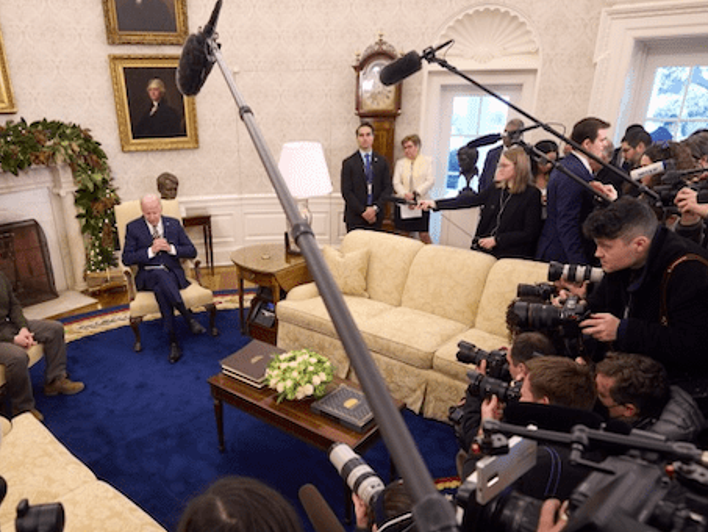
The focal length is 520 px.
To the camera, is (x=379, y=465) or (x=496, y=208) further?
(x=496, y=208)

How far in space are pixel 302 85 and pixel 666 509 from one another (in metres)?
6.34

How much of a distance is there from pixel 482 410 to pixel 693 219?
2034 mm

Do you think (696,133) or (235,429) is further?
(696,133)

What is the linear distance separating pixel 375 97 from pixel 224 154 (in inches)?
78.3

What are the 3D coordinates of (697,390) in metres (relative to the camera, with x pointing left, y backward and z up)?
(-1.40, -2.27, -0.52)

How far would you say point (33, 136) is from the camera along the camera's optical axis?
16.3ft

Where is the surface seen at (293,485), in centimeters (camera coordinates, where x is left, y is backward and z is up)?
(36, -290, -126)

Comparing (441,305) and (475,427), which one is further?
(441,305)

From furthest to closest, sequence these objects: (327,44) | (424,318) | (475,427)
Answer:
(327,44) > (424,318) > (475,427)

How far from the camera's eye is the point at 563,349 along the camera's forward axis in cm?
272

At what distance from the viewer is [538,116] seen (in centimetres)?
603

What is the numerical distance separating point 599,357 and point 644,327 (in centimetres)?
46

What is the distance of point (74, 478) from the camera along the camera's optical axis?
2141 millimetres

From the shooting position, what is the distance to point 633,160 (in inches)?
187

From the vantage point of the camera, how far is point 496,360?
2246 mm

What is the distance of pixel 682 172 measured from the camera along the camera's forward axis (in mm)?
2808

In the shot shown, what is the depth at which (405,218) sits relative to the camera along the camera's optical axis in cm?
556

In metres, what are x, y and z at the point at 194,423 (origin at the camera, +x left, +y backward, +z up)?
(1.10, -3.44, -1.08)

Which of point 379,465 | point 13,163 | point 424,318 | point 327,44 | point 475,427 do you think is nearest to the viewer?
point 475,427

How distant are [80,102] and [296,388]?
178 inches

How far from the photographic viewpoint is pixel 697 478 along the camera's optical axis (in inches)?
33.8

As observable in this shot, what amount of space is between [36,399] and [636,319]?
387 cm
